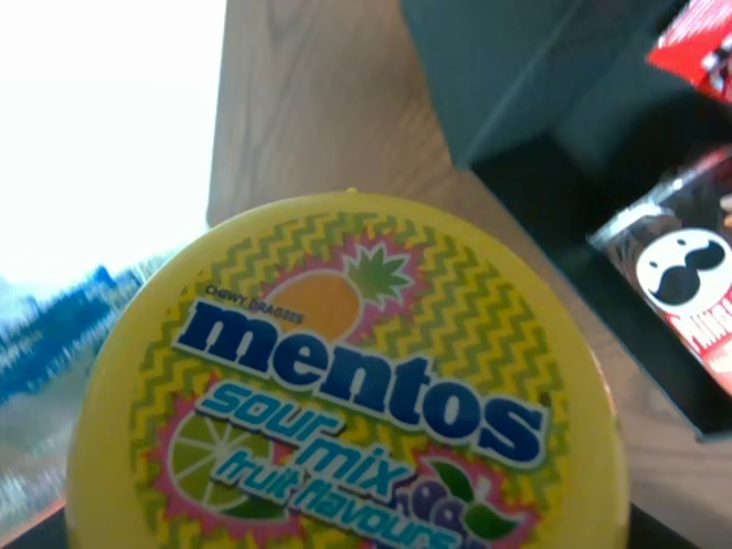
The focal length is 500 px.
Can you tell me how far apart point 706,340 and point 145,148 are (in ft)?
2.36

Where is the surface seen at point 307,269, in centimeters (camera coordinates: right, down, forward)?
(-0.9, -0.1, 7.8)

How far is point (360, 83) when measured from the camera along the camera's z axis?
1.432 feet

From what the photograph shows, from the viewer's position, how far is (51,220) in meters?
0.74

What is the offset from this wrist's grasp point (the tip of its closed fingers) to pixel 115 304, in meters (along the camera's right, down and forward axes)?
(-0.436, 0.018, 0.752)

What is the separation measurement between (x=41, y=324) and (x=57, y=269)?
0.322 ft

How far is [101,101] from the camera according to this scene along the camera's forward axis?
23.89 inches

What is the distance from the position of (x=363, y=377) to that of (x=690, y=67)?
0.817 feet

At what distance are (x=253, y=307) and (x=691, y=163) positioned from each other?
225mm

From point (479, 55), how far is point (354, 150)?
0.24m

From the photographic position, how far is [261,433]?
0.06 metres

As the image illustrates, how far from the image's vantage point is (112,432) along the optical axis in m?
0.06

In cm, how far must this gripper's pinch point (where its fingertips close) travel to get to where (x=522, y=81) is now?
19.9

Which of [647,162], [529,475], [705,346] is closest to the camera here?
[529,475]

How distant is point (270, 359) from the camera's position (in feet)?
0.23

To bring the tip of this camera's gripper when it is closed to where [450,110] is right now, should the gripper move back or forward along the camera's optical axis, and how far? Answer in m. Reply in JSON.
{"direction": "forward", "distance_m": 0.185}

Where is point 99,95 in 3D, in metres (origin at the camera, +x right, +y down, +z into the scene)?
(-0.331, -0.223, 0.597)

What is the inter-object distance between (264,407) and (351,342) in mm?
15

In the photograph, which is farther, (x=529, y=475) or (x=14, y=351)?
(x=14, y=351)

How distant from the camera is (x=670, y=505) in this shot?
1.227 ft

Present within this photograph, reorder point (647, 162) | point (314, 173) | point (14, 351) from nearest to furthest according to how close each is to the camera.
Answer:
point (647, 162) → point (314, 173) → point (14, 351)

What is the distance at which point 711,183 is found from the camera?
0.22 meters

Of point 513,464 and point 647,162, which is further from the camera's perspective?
point 647,162

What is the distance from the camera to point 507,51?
0.23 metres

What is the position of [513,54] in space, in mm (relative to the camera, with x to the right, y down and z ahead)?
(69, -103, 232)

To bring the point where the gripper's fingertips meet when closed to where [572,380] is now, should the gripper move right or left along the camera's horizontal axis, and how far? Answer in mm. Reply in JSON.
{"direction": "right", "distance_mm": 33}
